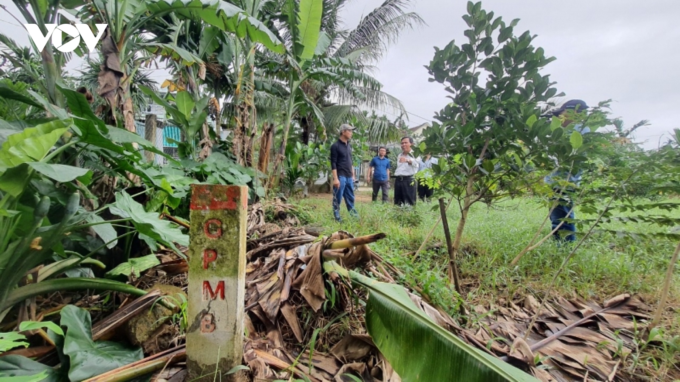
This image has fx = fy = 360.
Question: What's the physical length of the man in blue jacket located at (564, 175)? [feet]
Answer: 4.9 ft

